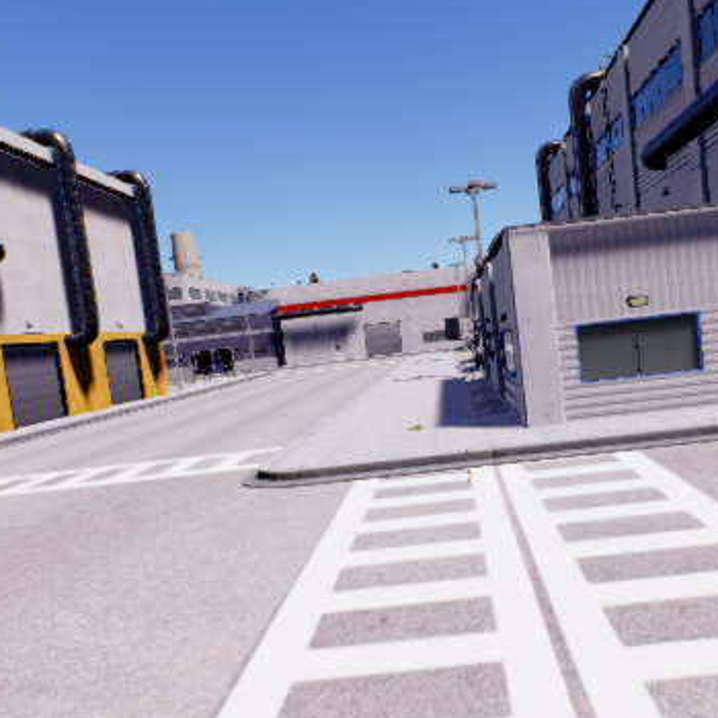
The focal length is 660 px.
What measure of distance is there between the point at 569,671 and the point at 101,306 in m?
45.8

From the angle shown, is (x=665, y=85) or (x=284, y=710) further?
(x=665, y=85)

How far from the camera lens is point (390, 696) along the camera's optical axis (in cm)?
531

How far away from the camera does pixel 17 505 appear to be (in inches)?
637

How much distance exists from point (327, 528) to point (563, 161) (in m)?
42.3

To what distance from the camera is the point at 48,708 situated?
610 cm

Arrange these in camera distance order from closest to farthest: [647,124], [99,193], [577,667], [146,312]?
1. [577,667]
2. [647,124]
3. [99,193]
4. [146,312]

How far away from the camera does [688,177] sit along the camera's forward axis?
24.2 meters

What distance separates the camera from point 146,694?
606 centimetres

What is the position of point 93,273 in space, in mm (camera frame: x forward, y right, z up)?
(46121, -17224, 5488)

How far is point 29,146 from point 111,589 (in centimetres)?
3691

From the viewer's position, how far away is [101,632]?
7666 mm

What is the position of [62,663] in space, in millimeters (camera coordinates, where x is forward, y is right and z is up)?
(7009, -2984, -3139)

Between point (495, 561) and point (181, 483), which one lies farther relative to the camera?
point (181, 483)

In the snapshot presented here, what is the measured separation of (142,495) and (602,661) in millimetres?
12197

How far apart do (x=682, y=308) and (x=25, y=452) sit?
24547 mm

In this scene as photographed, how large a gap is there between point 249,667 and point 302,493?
23.2ft

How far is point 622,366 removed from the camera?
52.0 ft

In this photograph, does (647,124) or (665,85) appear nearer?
(665,85)

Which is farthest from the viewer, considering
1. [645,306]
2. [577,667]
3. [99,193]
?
[99,193]

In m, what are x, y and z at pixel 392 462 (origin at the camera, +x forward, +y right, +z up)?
(14.08, 0.79, -2.26)

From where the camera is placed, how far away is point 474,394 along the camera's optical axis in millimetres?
27322

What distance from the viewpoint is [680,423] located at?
45.2 ft
